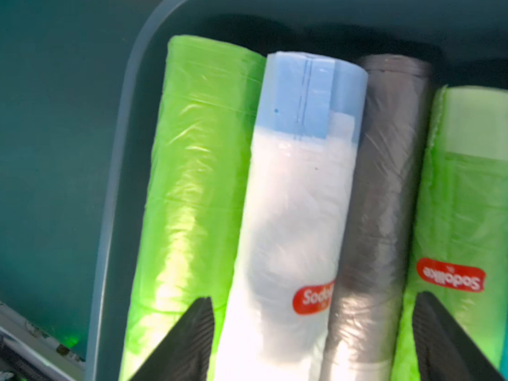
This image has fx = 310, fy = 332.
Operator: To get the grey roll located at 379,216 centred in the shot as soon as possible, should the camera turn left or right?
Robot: Right.
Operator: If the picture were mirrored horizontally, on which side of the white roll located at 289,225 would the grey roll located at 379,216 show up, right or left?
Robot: Left.
